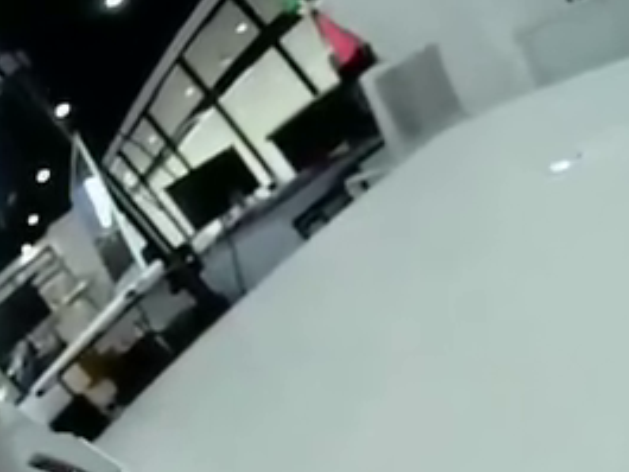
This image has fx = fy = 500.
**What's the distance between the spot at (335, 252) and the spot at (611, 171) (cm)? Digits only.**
36.1

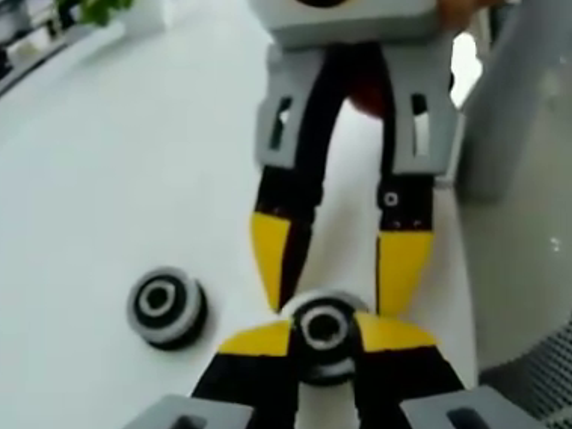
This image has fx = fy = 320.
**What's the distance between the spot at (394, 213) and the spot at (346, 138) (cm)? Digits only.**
13.4

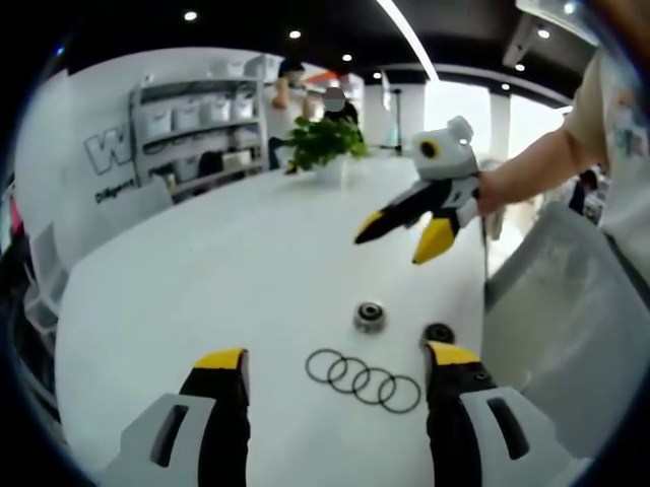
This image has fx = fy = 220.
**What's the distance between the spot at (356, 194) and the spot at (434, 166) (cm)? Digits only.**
53.8

